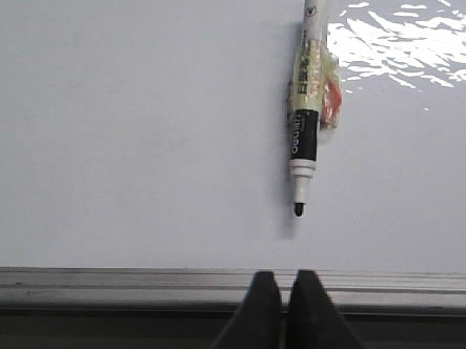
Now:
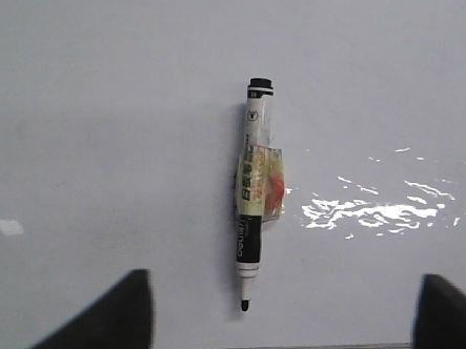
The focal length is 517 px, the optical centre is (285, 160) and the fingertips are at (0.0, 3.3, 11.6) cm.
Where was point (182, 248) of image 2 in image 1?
[231, 159]
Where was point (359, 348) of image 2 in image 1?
[430, 276]
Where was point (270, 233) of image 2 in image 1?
[327, 146]
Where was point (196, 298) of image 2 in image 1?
[244, 211]
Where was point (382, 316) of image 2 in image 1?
[456, 241]
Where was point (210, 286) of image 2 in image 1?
[261, 200]
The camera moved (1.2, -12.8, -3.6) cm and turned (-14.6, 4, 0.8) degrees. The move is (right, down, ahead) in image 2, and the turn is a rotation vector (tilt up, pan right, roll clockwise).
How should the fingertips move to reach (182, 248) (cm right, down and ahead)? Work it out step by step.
Match in image 1: (231, 159)
Lens distortion: small
With the camera's turn undone = (231, 159) rotated by (14.6, -4, -0.8) degrees = (191, 25)
Shift in y = 25 - 248 = -223 px
Pixels from centre = 25 - 160 = -135 px
Depth = (focal length · move down - pixels from centre · move ahead) / shift = (517 · (-12.8) - (-135) · (-3.6)) / (-223) = (-6617.6 - 486) / (-223) = -7103.6 / (-223) = 31.9 cm
Right of the camera = (x - centre x) · depth / focal length = (182 - 285) · 31.9 / 517 = -6.4 cm
Down from the camera = (y - centre y) · depth / focal length = (248 - 160) · 31.9 / 517 = 5.4 cm
From the fingertips = (right, down, depth) - fingertips = (-6.4, 5.4, 31.9) - (0.0, 3.3, 11.6) = (-6.4, 2.1, 20.3) cm
Would closing now pinch that exact spot? no
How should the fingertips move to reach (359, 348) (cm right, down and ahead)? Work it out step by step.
Match in image 1: (430, 276)
Lens distortion: small
With the camera's turn undone = (430, 276) rotated by (14.6, -4, -0.8) degrees = (389, 140)
Shift in y = 140 - 348 = -208 px
Pixels from centre = 140 - 160 = -20 px
Depth = (focal length · move down - pixels from centre · move ahead) / shift = (517 · (-12.8) - (-20) · (-3.6)) / (-208) = (-6617.6 - 72) / (-208) = -6689.6 / (-208) = 32.2 cm
Right of the camera ≈ 4.5 cm
Down from the camera ≈ 11.6 cm
From the fingertips = (right, down, depth) - fingertips = (4.5, 11.6, 32.2) - (0.0, 3.3, 11.6) = (4.5, 8.3, 20.6) cm
Would closing now pinch that exact spot? no
